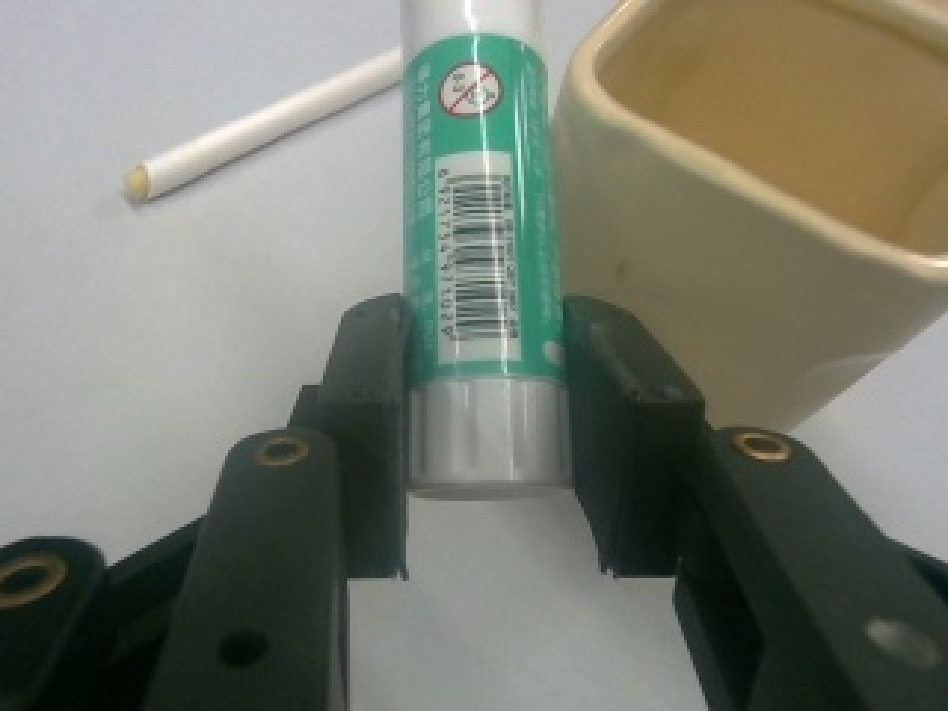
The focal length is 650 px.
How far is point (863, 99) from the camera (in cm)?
15.3
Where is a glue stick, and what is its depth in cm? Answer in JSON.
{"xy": [487, 425], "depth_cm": 9.2}
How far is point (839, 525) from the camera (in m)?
0.062
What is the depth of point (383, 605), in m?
0.172
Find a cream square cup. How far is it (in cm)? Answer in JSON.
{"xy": [798, 137], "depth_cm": 16.6}
